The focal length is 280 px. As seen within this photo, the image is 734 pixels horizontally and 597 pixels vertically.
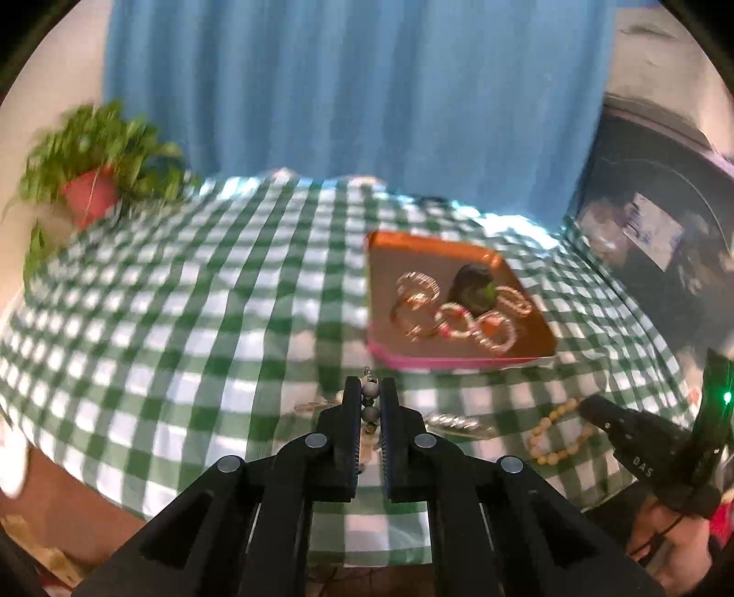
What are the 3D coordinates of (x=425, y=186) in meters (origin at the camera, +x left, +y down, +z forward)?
(-0.129, -0.274, 0.577)

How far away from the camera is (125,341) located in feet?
0.790

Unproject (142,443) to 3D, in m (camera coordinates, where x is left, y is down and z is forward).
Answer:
(0.202, 0.120, 0.171)

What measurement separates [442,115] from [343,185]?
286 mm

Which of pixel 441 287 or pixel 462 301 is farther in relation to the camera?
pixel 441 287

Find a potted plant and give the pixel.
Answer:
(91, 193)

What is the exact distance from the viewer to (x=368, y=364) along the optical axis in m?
0.277

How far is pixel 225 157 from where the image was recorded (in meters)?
0.506

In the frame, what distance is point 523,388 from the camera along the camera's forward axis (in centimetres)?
27.6

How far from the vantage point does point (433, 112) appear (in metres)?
0.454

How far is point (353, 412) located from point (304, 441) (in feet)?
0.077

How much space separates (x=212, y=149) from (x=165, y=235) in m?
0.259

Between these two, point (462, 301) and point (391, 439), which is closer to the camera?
point (391, 439)

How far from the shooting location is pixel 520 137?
46.3cm

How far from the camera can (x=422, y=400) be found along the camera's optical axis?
256 millimetres

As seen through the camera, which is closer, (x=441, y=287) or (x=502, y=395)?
(x=502, y=395)

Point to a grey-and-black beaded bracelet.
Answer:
(371,404)

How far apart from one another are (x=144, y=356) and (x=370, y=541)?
0.937 ft

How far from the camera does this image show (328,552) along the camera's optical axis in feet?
0.483
